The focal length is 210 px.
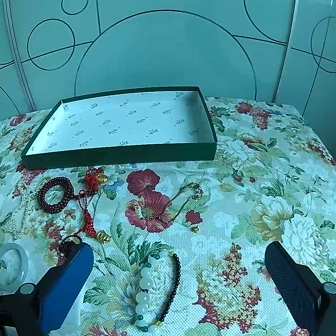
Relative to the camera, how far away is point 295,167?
1.017 ft

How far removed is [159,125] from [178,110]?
2.62 inches

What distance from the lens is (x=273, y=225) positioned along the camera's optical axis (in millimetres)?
234

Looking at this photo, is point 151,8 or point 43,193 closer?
point 43,193

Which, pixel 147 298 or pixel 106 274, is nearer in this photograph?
pixel 147 298

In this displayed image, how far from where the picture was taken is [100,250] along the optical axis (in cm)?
21.8

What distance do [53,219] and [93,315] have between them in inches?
5.59

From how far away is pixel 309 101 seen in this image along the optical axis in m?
0.546

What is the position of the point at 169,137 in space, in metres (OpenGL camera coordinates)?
(0.002, 0.053, -0.362)

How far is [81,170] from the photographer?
0.312 meters

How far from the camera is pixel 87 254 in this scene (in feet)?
0.335

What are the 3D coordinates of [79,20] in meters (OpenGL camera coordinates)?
(-0.217, 0.357, -0.374)

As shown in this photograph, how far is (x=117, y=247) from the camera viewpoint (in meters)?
0.222

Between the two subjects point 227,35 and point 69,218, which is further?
point 227,35

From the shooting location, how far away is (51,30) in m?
0.379

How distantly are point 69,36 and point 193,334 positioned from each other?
612 millimetres

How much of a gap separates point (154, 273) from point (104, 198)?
12.4 centimetres
